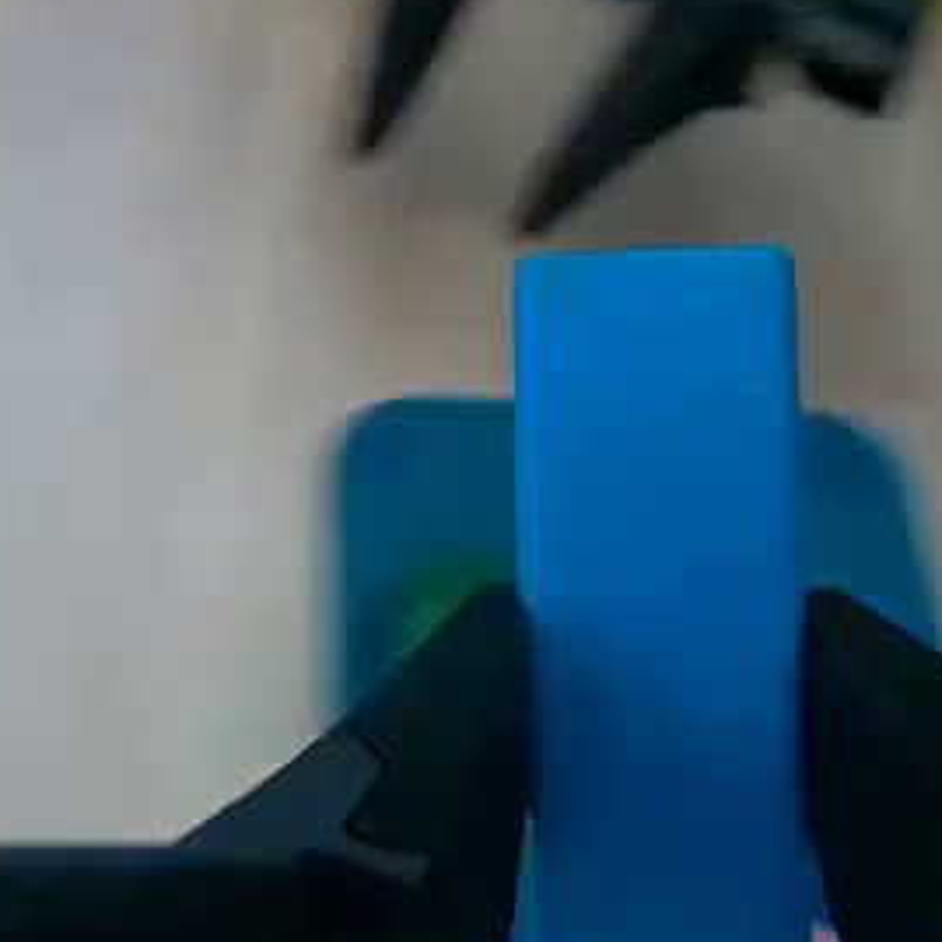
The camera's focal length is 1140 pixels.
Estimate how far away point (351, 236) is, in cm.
33.3
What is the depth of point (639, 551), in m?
0.092
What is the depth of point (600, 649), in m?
0.092
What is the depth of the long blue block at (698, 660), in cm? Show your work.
Real size ≈ 2.1 cm
Opposite edges: (539, 658), (798, 662)
Size in the image = √((798 - 539)² + (662 - 658)²) = 259 px
Depth = focal length · real size / size in the image = 1140 · 2.1 / 259 = 9.2 cm
